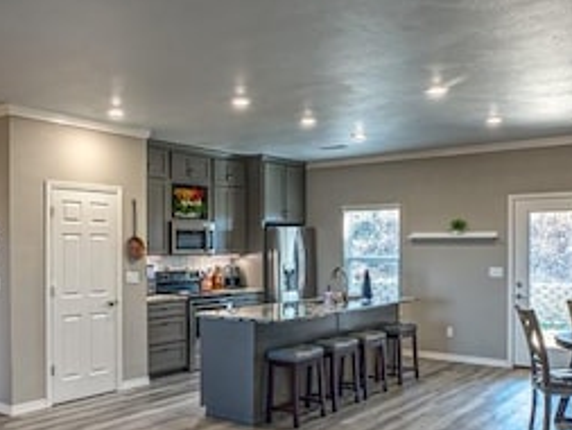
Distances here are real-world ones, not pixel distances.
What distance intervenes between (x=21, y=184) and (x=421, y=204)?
502cm

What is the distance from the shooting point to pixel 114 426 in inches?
214

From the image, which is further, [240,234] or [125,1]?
[240,234]

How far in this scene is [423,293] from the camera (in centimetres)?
890

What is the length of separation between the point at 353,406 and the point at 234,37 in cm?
351

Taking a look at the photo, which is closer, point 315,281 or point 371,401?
point 371,401

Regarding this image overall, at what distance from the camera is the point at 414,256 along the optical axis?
8994mm

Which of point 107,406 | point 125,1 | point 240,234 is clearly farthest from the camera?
point 240,234

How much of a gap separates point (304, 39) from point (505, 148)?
4.79 m

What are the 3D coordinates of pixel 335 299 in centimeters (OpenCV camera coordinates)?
(50, 88, 686)

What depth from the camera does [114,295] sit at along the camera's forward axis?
6926 millimetres

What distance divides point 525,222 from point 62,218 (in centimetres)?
525

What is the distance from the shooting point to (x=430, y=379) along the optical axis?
7.43 m

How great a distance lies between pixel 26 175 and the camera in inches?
243

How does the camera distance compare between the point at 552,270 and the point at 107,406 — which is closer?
the point at 107,406

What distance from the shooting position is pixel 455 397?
21.3 ft

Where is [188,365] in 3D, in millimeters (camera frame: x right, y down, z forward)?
(-1166, 1816, 7959)

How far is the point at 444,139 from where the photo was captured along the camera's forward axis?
8.03m

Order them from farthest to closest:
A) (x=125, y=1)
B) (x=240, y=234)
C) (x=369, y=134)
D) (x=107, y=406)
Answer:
1. (x=240, y=234)
2. (x=369, y=134)
3. (x=107, y=406)
4. (x=125, y=1)

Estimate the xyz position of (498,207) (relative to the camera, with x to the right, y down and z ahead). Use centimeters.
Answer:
(257, -6, 834)

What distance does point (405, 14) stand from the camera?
152 inches

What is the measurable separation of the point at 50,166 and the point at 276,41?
3.04 metres

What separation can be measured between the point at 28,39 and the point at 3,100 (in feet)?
6.14
